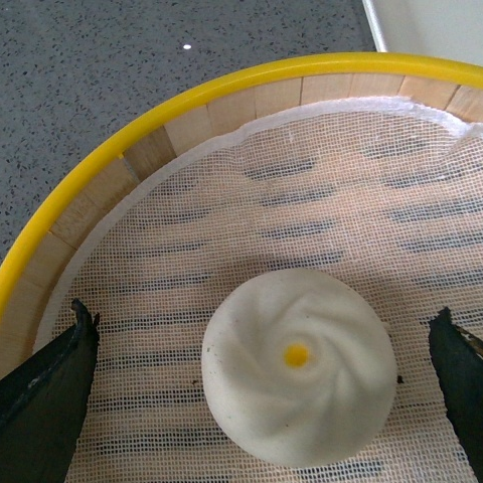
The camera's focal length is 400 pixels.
Q: How far past the fingertips, in the pointing direction, is the yellow-rimmed wooden steamer basket at pixel (466, 93)? Measure in cm.
A: 6.1 centimeters
Q: My fingers vs the yellow-rimmed wooden steamer basket at pixel (466, 93): how far apart, left to right? Measure in cm.
A: right 7.1 centimeters
Q: In the gripper's camera frame: up or down to point at the yellow-rimmed wooden steamer basket at pixel (466, 93)?
A: up
